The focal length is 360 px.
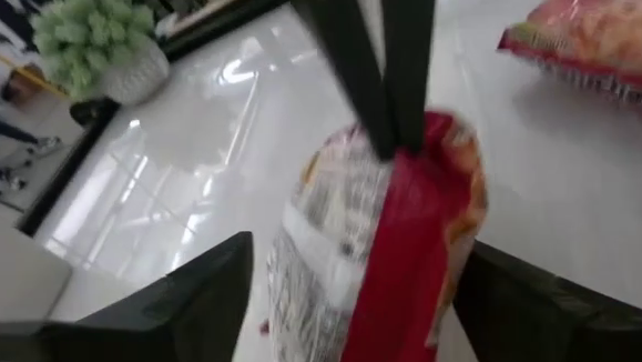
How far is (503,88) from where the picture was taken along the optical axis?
19.9cm

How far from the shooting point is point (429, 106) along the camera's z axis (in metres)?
0.219

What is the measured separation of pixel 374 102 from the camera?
2.57 inches

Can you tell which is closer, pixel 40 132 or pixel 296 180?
pixel 296 180

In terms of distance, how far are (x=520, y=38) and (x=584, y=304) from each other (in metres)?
0.154

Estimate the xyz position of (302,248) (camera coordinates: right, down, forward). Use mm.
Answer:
(-5, 17, 93)

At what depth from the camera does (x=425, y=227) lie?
6.6 centimetres

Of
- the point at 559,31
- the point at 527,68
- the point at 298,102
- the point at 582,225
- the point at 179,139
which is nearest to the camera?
the point at 582,225

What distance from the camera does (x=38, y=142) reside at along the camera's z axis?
3368 mm

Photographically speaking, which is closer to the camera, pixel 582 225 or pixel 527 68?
pixel 582 225

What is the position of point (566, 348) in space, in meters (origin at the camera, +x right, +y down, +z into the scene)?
(0.042, 0.029, 0.060)

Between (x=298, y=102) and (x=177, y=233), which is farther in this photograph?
(x=298, y=102)

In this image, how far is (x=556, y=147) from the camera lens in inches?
6.39

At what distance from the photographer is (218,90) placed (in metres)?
0.390

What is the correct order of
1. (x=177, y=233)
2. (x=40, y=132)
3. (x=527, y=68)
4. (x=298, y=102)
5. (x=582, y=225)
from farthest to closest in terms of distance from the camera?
(x=40, y=132)
(x=298, y=102)
(x=177, y=233)
(x=527, y=68)
(x=582, y=225)

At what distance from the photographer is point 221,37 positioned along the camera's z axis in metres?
0.494

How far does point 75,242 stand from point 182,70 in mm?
263

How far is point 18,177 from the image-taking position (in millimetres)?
3067

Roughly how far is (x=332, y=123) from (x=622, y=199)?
0.548 ft

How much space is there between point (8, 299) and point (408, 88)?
329 mm

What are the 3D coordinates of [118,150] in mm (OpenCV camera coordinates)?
(-244, -37, 429)

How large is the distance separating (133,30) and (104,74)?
2.54 inches

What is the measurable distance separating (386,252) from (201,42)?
0.522 m
